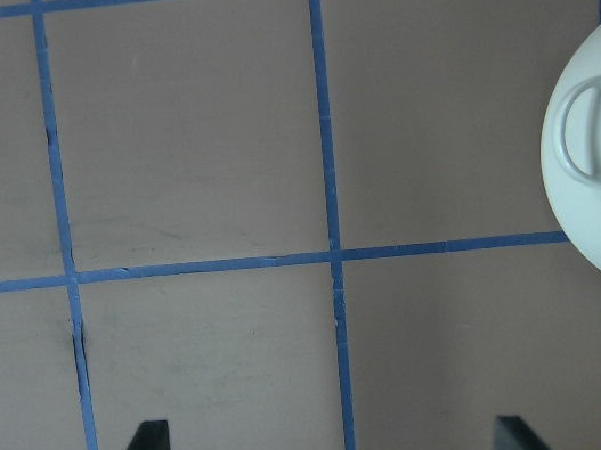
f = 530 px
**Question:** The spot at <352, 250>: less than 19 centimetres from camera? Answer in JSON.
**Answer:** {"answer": false}

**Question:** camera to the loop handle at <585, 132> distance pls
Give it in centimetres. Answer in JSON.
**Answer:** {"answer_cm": 35.5}

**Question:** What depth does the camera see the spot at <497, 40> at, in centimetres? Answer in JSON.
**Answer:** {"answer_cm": 45.5}

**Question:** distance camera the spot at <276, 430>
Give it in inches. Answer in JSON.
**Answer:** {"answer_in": 18.9}

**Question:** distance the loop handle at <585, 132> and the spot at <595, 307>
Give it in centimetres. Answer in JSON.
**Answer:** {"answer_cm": 19.1}

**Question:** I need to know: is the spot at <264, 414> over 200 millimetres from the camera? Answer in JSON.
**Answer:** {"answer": true}

